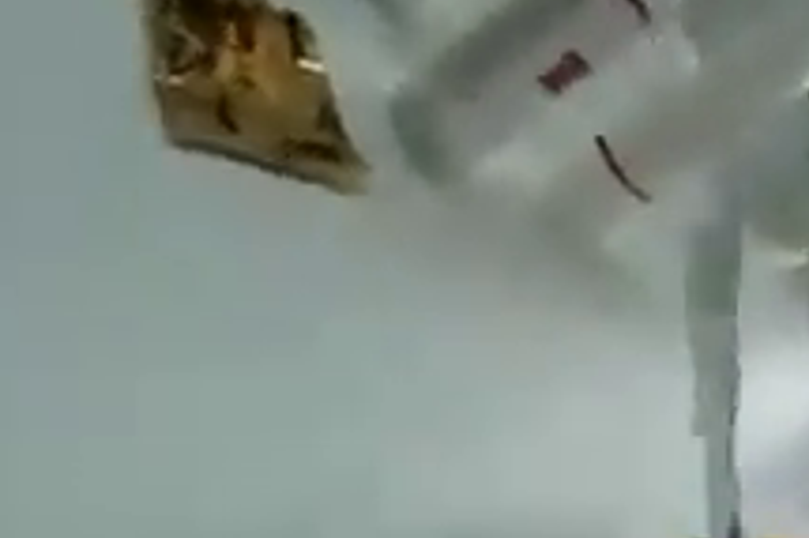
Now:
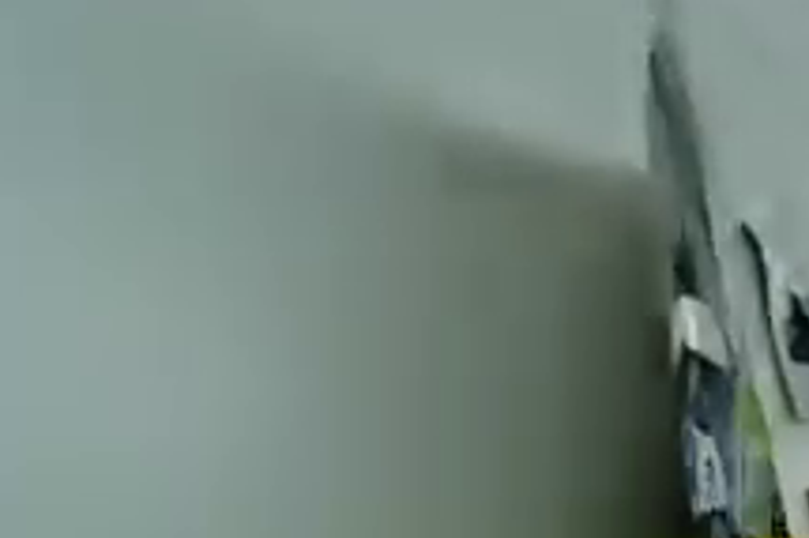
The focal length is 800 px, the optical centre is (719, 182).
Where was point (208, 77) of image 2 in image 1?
out of view
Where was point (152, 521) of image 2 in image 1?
out of view
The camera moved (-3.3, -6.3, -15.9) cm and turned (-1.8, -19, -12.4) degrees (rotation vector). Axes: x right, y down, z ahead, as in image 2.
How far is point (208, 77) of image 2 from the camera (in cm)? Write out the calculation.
Same point in image 1: out of view, so can't triangulate
Depth by eye: about 18.7 cm
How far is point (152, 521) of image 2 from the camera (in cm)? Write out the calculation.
Same point in image 1: out of view, so can't triangulate
Depth by eye: about 12.9 cm
